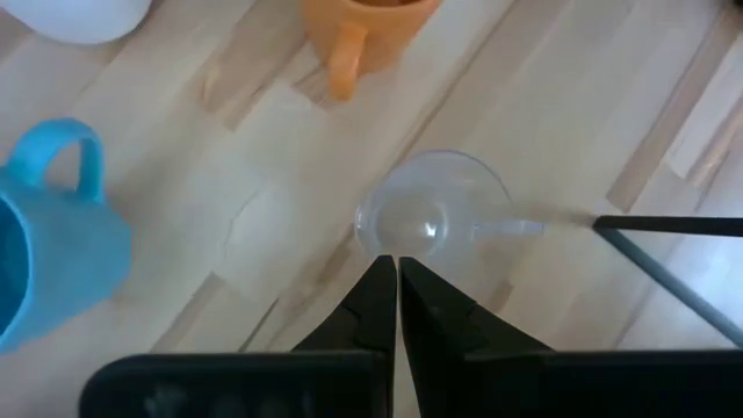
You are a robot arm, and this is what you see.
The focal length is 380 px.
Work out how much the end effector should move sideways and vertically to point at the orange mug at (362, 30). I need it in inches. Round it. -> left 1, up 3
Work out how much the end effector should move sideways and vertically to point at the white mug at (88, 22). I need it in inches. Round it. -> left 7, up 3
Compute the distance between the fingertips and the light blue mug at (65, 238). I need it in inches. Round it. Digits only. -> 6
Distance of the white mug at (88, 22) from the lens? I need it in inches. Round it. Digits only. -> 8
